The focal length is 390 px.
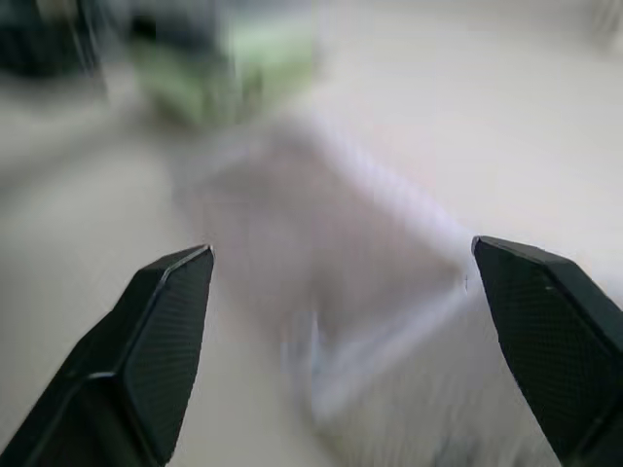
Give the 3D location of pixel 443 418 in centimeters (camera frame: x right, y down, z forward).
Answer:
(5.0, 6.9, 14.1)

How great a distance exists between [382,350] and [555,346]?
0.333 feet

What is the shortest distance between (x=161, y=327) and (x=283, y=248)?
0.150 metres

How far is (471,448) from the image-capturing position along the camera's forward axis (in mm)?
132

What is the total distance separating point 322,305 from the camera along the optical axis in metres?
0.184

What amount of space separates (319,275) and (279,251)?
0.030 metres

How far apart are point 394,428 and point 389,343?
0.111ft

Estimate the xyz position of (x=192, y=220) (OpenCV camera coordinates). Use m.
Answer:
(-0.072, -0.008, 0.243)

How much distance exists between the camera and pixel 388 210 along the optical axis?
227 mm

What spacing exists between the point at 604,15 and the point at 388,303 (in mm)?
441

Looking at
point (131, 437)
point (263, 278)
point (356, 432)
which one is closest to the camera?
point (131, 437)

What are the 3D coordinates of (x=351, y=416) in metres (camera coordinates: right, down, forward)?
(0.017, 0.071, 0.147)

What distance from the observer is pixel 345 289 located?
18.9 centimetres

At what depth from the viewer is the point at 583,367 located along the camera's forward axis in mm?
60

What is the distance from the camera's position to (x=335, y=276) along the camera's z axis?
0.196 meters

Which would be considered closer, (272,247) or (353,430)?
(353,430)

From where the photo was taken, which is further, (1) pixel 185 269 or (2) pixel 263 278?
(2) pixel 263 278

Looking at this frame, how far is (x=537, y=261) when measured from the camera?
0.073 metres

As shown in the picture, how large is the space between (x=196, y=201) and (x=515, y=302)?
0.215m

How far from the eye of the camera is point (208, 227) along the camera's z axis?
9.32 inches

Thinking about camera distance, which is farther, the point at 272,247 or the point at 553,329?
the point at 272,247

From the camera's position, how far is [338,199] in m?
0.240

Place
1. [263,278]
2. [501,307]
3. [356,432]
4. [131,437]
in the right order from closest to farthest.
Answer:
1. [131,437]
2. [501,307]
3. [356,432]
4. [263,278]
